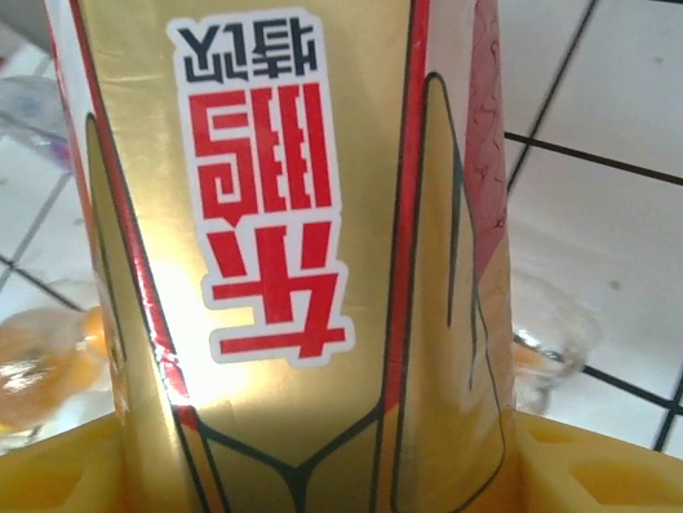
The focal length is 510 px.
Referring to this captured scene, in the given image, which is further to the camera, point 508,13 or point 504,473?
point 508,13

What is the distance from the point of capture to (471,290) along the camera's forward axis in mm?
64

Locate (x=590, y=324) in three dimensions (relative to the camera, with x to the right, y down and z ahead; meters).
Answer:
(0.114, 0.031, 0.238)

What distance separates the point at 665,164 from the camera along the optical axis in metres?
0.25

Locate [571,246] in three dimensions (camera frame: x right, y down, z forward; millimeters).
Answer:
(111, -5, 251)

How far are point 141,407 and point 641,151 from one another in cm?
26.8

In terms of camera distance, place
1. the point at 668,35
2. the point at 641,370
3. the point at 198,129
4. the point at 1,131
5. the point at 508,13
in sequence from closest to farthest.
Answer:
the point at 198,129, the point at 641,370, the point at 668,35, the point at 508,13, the point at 1,131

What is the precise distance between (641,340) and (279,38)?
0.23 m

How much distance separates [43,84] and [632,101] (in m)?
0.41

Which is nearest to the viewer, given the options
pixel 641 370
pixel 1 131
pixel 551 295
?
pixel 641 370

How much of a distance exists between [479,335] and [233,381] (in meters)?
0.03

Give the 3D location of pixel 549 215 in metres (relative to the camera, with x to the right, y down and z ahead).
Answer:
(0.104, -0.021, 0.259)

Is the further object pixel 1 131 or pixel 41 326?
pixel 1 131

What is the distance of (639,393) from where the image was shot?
224 mm

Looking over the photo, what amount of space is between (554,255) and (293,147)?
22.5 centimetres

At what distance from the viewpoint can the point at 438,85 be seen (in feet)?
0.19

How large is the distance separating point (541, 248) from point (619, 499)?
0.639ft

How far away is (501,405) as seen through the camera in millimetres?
70

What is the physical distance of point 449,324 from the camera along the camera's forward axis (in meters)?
0.06

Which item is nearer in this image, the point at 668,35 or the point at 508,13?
the point at 668,35

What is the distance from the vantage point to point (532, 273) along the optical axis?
252 mm

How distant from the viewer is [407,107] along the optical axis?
56 millimetres

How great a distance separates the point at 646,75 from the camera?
266 millimetres
